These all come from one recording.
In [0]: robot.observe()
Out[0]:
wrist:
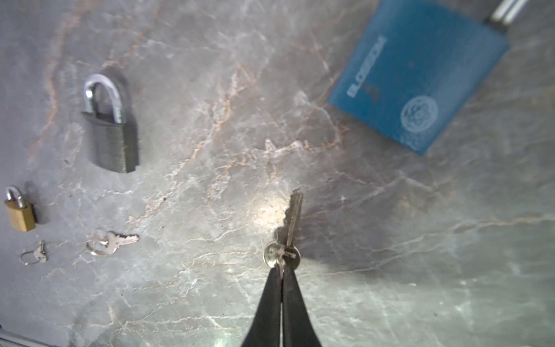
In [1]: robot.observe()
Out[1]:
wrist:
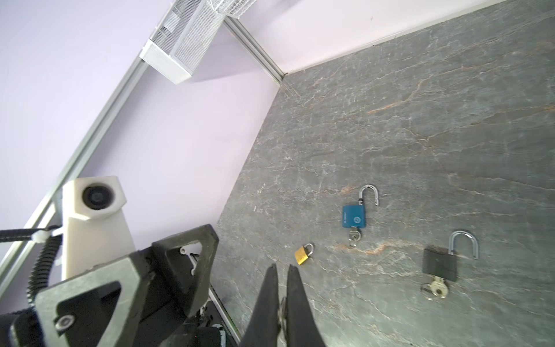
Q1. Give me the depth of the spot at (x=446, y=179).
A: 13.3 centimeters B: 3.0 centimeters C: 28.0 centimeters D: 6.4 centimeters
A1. C

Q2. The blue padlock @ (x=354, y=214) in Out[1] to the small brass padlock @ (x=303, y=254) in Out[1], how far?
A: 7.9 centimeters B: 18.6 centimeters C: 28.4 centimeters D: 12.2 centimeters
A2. D

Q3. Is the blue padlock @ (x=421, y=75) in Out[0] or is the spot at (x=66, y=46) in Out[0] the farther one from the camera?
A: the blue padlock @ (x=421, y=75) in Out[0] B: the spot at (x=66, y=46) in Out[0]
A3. B

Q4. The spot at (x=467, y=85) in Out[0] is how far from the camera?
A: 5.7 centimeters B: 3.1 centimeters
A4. A

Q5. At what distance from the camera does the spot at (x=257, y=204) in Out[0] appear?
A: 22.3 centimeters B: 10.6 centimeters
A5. B

